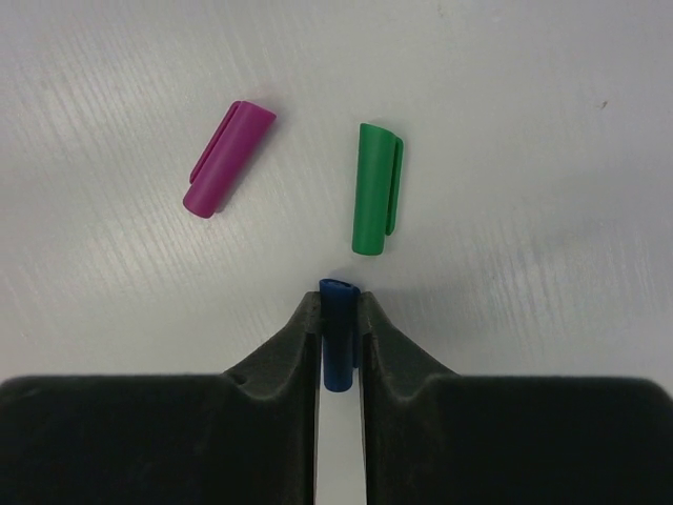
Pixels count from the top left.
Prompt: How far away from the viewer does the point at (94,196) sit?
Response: 5.7 inches.

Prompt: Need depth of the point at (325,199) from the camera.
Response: 5.6 inches.

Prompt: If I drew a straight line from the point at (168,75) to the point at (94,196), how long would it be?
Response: 2.0 inches.

